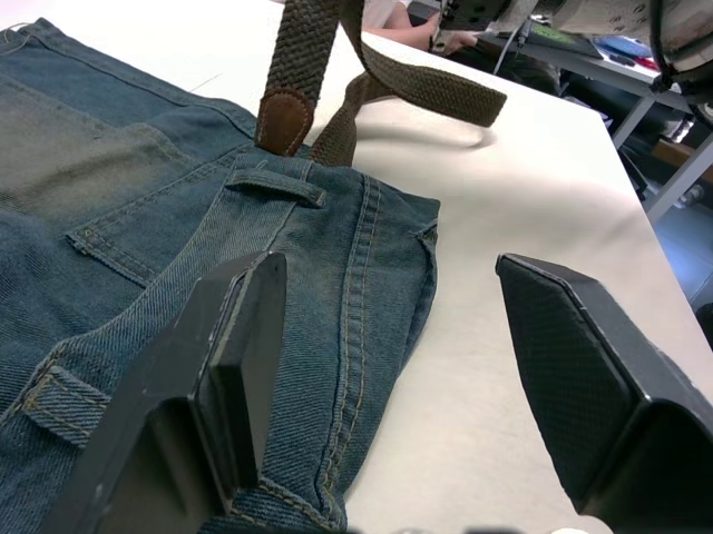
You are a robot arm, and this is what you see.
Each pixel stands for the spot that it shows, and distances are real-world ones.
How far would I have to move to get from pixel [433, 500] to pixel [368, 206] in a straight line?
15 cm
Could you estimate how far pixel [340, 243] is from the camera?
22 cm
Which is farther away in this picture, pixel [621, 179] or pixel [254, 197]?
Pixel [621, 179]
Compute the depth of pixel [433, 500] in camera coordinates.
16 cm
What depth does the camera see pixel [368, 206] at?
25 cm
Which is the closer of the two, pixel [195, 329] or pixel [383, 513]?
Pixel [195, 329]
